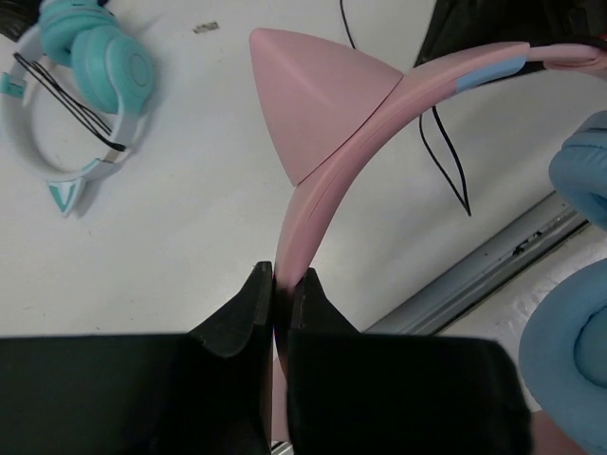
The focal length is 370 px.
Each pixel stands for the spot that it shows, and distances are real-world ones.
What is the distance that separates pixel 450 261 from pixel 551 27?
24.6 cm

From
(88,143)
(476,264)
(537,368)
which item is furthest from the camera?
(88,143)

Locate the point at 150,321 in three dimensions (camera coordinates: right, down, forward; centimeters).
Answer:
(-16.9, 10.0, 40.8)

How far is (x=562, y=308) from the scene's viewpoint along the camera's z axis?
0.174m

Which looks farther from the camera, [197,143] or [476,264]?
[197,143]

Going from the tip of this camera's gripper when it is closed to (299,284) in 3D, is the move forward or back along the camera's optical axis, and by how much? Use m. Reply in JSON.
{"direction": "back", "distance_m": 0.034}

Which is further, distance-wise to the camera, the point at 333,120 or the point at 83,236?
the point at 83,236

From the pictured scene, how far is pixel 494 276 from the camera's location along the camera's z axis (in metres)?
0.359

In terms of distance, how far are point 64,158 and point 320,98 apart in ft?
1.472

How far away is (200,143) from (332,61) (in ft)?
1.109

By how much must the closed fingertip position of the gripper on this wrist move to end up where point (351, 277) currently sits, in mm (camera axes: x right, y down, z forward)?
(55, 31, 231)

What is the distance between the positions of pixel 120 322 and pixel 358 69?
0.403 m

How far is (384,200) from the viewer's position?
15.08 inches

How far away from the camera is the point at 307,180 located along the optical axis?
0.119 metres

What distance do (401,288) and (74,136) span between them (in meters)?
0.419

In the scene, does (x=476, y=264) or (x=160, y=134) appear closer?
(x=476, y=264)

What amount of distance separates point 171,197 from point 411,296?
281 mm

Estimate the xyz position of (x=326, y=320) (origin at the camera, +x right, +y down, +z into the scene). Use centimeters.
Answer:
(0.5, 2.1, 8.7)

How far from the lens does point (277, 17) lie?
0.424 m

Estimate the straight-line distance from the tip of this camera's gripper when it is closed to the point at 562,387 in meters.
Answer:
0.123

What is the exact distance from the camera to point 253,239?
0.400 metres

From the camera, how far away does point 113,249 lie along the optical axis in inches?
16.69

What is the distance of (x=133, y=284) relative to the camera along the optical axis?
1.364 feet

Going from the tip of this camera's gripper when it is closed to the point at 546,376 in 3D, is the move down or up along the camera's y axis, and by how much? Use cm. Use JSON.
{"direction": "down", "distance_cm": 4.6}

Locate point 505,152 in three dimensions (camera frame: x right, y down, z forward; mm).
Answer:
(201, -79, 370)

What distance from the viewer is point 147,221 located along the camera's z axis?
42.1 centimetres

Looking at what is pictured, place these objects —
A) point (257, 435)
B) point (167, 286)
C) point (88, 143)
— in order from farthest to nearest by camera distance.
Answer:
point (88, 143), point (167, 286), point (257, 435)
